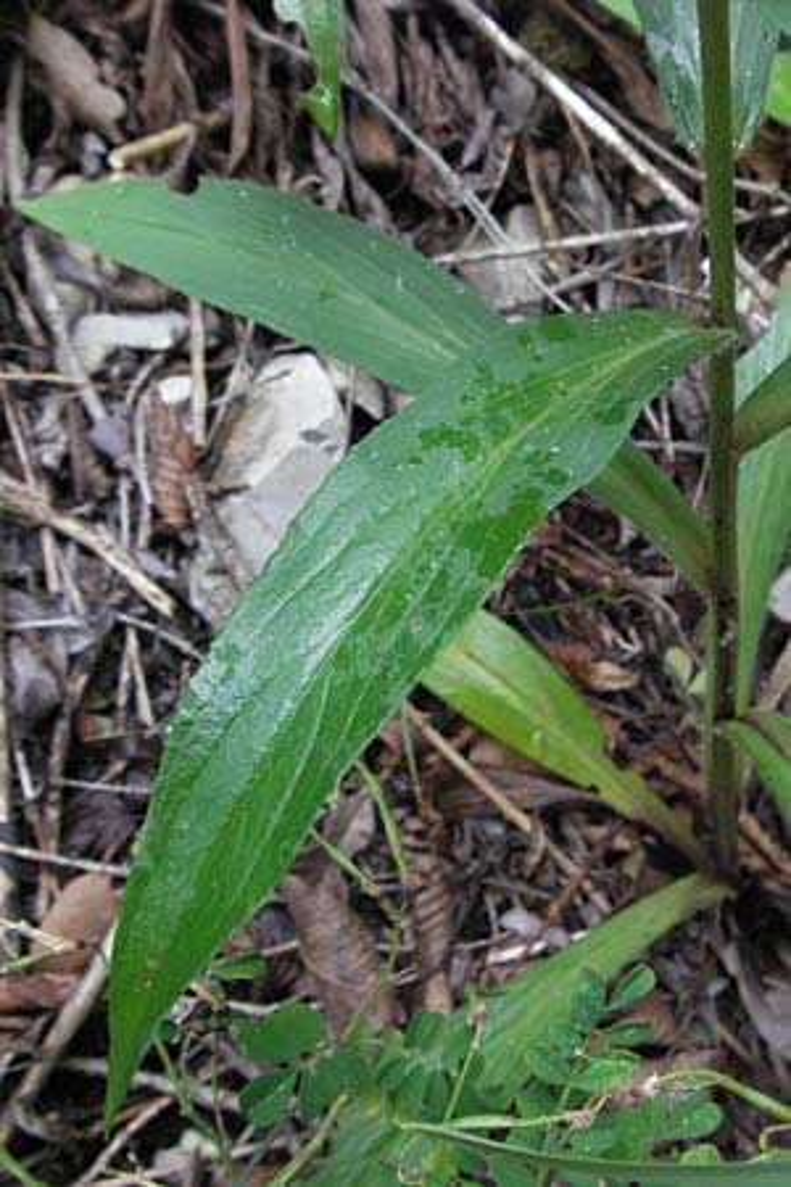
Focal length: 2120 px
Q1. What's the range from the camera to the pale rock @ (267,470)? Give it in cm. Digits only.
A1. 49.5

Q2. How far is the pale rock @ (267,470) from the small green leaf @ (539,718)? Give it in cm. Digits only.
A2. 8.9

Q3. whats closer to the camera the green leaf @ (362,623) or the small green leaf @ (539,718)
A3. green leaf

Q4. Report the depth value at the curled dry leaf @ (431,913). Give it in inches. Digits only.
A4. 17.8

